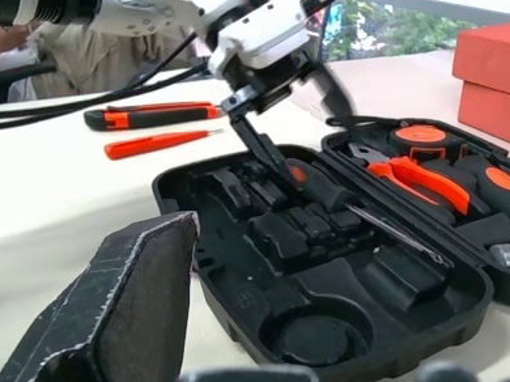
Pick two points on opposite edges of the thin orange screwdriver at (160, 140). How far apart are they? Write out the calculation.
True size ≈ 10.8 cm
Endpoints: (105, 153), (208, 130)
Size in pixels = √((208 − 105)² + (153 − 130)²) = 106 px
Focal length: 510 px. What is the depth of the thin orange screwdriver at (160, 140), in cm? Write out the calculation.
Distance = focal length × true size / size in pixels = 510 × 10.8 / 106 = 52.0 cm
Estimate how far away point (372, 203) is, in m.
0.38
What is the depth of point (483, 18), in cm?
86.1
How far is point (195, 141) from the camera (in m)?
0.54
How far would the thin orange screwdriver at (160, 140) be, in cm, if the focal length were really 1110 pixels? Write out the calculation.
Distance = focal length × true size / size in pixels = 1110 × 10.8 / 106 = 113.1 cm
